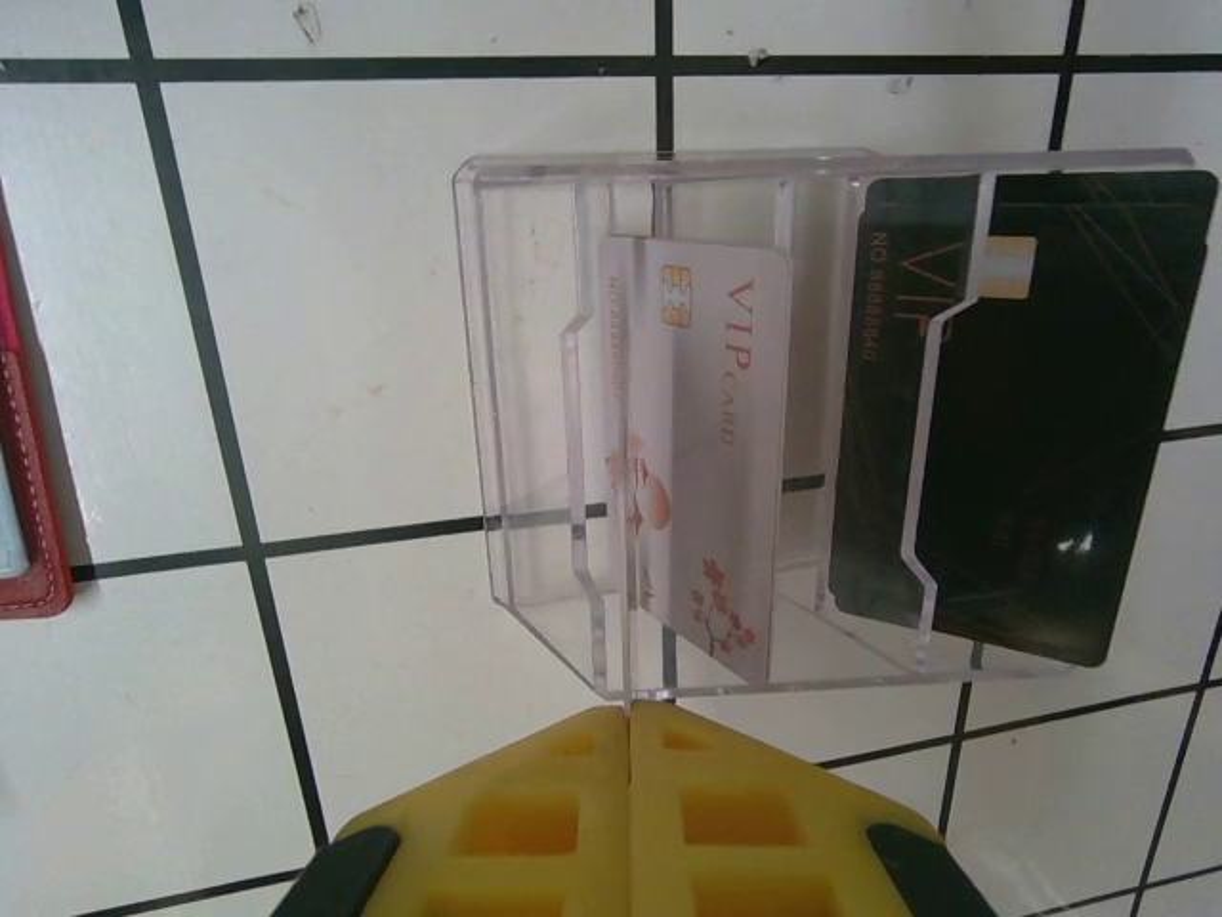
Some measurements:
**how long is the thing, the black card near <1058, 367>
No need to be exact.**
about 9cm

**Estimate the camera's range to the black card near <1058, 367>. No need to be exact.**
about 14cm

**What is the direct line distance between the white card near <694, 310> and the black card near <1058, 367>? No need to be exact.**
about 7cm

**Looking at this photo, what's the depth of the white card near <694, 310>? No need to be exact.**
about 14cm

